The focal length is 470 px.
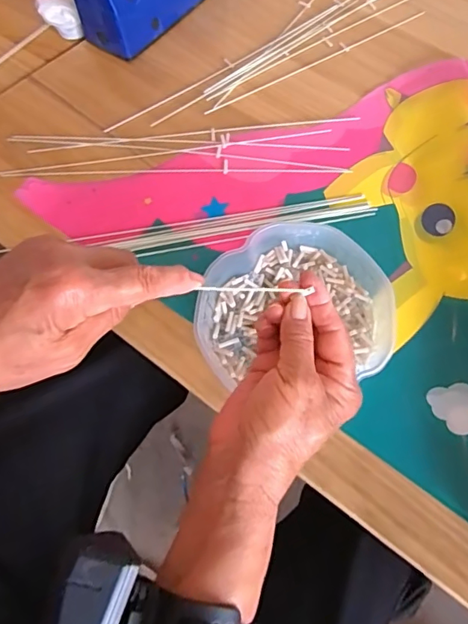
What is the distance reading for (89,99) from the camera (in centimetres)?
54.0

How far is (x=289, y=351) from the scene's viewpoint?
0.300 m

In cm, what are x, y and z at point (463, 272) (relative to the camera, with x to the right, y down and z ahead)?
(21.3, -3.6, 41.7)

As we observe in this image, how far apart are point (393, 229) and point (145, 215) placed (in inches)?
9.80

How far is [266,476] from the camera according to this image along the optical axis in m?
0.277

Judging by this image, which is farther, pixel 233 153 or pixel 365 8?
pixel 365 8

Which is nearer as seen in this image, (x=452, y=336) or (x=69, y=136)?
(x=452, y=336)

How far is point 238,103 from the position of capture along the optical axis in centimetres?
52.7

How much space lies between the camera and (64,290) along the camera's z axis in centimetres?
25.7

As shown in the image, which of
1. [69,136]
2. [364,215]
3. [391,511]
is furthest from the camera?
[69,136]

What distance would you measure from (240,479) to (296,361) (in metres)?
0.066

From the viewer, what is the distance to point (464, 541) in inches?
14.61

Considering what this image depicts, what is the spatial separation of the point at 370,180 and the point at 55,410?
0.359 m

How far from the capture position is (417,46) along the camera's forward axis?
54.8cm

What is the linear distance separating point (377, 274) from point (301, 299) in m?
0.124

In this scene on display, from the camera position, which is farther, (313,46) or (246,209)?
(313,46)

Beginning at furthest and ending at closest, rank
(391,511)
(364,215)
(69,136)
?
(69,136)
(364,215)
(391,511)

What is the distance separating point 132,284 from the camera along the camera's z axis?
0.908ft

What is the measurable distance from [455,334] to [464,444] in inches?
3.38

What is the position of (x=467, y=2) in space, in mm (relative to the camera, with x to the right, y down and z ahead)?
(339, -451, 572)

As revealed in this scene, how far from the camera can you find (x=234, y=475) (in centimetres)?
28.3

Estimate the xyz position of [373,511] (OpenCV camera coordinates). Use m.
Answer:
(0.108, 0.142, 0.386)

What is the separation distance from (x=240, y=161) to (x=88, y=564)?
0.363m
